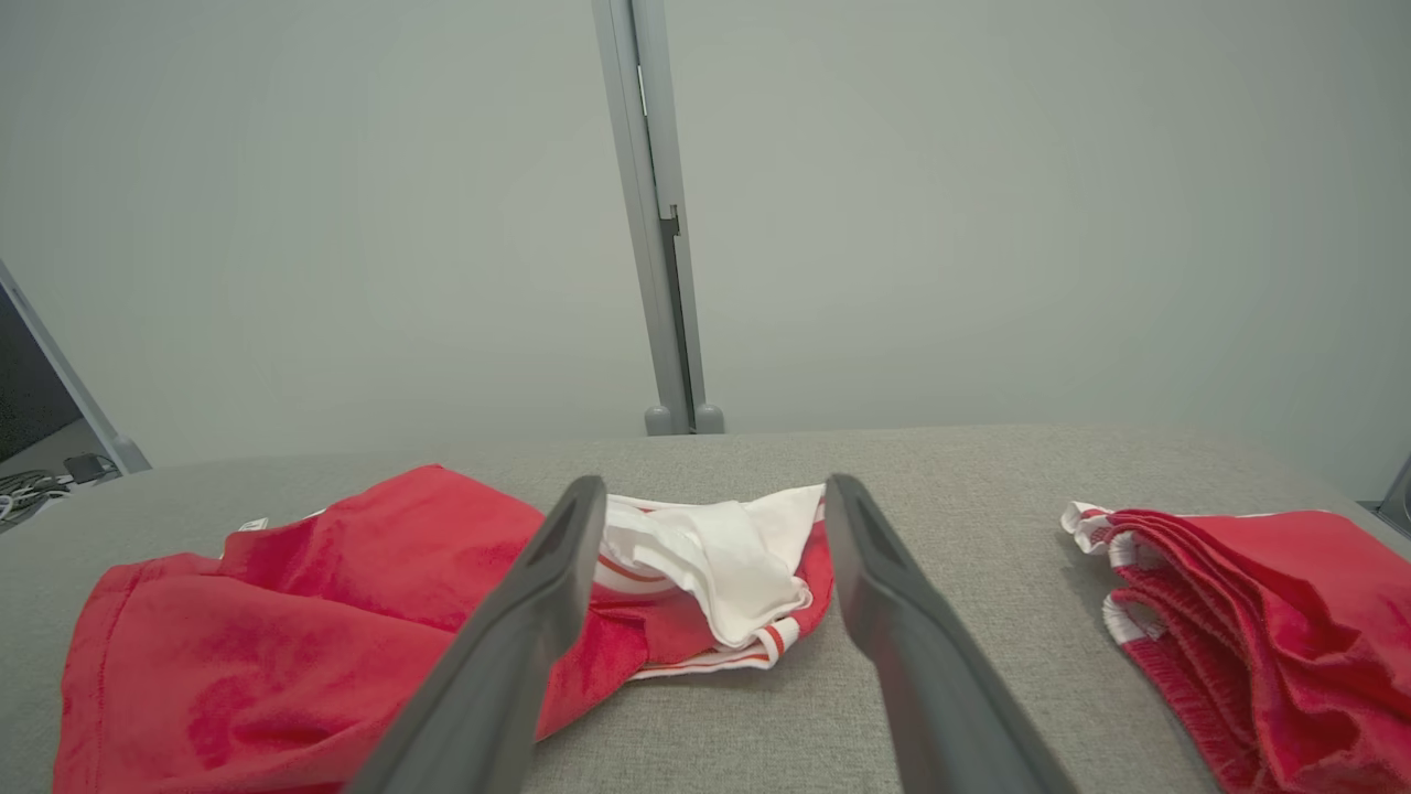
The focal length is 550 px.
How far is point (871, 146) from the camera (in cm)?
58.3
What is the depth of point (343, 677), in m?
0.215
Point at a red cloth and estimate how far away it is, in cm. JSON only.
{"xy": [251, 654], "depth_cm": 24.5}
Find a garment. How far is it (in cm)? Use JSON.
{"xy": [1257, 615], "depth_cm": 16.6}
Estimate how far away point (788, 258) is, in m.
0.657
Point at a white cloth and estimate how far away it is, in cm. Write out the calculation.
Position in the image: (712, 549)
Edges: (708, 505), (715, 638)
Span in the image = √((715 − 708)² + (638 − 505)²) = 133 px
Actual span ≈ 5.7 cm
Depth = focal length × actual span / span in the image = 550 × 5.7 / 133 = 23.6 cm
